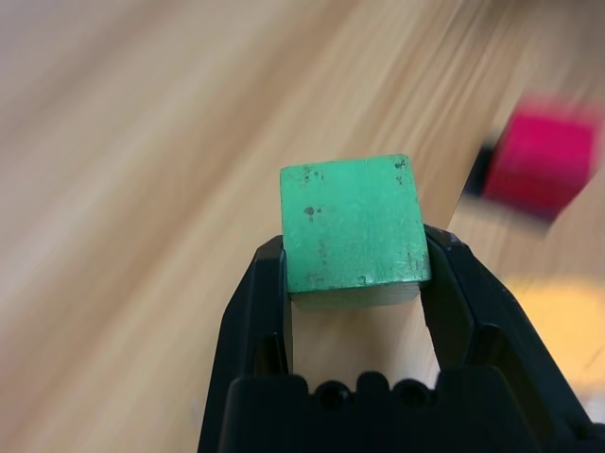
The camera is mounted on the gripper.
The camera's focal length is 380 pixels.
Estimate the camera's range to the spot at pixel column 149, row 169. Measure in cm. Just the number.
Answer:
26.6
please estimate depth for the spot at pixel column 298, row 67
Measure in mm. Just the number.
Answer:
304
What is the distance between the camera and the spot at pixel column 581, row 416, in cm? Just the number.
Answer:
6.3
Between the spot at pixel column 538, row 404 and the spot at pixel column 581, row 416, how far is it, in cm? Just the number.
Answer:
0.6
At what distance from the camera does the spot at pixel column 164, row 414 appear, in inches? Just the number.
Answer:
7.2
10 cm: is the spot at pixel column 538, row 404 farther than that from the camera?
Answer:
no
